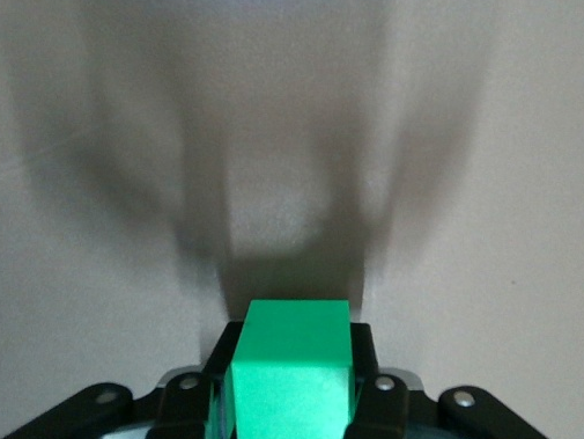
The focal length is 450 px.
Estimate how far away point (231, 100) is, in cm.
13.8
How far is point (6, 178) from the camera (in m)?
0.143
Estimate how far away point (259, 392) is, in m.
0.129
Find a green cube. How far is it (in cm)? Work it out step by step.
Position in the image: (293, 360)
Opposite edges: (231, 378), (353, 378)
Size in the image = 353 - 231 = 122 px
True size ≈ 3.5 cm
Depth = focal length × true size / size in the image = 450 × 3.5 / 122 = 12.9 cm
